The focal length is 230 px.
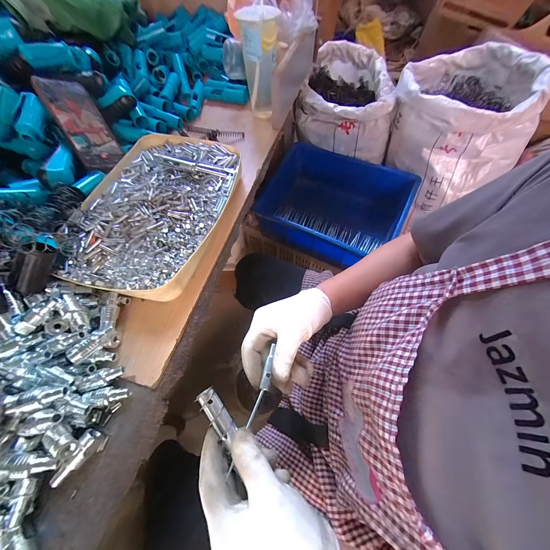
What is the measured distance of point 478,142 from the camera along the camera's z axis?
22.71 inches

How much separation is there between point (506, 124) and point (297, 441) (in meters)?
0.809

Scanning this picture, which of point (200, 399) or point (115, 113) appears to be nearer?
point (200, 399)

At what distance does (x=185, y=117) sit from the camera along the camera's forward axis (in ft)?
1.961

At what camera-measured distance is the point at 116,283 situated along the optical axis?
0.311 m

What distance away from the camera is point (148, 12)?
2.438 feet

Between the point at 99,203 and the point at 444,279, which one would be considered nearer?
the point at 444,279

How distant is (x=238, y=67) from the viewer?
0.564 metres

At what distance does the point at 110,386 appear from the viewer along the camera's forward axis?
0.289 meters

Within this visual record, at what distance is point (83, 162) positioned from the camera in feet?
1.343

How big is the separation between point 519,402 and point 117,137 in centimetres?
69.9

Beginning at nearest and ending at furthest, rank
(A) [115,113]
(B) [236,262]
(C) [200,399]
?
(C) [200,399], (A) [115,113], (B) [236,262]

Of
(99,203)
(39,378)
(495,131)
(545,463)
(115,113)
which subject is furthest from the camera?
(495,131)

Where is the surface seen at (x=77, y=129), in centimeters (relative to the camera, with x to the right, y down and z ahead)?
(-34.8, -25.6, 41.2)

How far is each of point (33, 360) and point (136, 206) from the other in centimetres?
23.5

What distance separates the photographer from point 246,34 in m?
0.472

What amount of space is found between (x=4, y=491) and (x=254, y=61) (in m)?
0.761

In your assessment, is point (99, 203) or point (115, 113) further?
point (115, 113)

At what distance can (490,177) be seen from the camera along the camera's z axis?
0.642 metres

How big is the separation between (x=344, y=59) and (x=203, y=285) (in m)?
1.148

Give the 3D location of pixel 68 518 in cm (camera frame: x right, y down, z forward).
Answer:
(-21.1, 24.9, 24.0)

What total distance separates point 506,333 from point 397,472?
12.3 centimetres

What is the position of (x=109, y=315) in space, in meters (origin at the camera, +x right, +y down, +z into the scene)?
(-0.227, 0.055, 0.322)
